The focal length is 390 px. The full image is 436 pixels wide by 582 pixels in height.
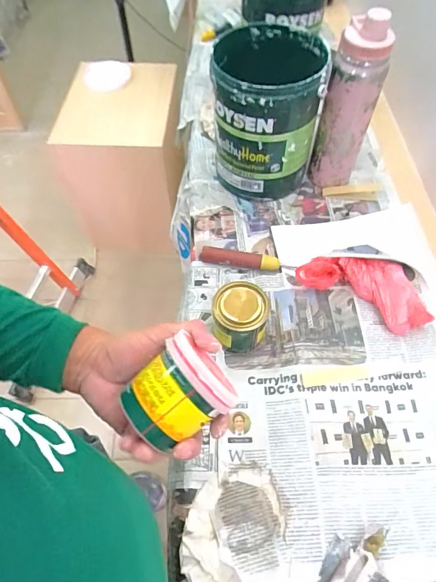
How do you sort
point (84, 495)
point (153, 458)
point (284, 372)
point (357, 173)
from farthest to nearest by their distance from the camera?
point (357, 173) → point (284, 372) → point (153, 458) → point (84, 495)

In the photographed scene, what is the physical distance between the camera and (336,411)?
0.494 metres

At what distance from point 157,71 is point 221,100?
1.058 m

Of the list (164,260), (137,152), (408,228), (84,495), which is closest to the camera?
(84,495)

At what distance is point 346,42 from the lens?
1.817 ft

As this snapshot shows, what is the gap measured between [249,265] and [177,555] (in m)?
0.385

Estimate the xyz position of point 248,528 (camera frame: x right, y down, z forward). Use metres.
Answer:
(0.032, 0.254, 0.423)

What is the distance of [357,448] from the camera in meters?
0.470

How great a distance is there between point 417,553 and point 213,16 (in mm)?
1224

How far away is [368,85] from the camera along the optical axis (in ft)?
1.855

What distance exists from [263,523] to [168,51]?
8.240ft

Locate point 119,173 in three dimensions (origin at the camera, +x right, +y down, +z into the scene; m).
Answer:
(-0.420, -0.503, 1.686)

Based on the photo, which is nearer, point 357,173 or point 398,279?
point 398,279

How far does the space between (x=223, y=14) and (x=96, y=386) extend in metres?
1.087

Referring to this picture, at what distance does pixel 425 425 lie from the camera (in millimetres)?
491

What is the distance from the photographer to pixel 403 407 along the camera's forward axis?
504mm

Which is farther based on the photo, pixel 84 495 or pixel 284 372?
pixel 284 372

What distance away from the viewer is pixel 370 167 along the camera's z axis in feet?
2.456

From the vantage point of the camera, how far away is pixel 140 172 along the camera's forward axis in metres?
1.619

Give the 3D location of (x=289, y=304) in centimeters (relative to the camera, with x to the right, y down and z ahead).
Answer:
(10.4, 2.0, 57.4)

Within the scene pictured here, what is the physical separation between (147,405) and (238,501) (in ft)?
0.688

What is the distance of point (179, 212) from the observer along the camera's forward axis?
2.481 ft

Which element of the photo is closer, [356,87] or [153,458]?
[153,458]
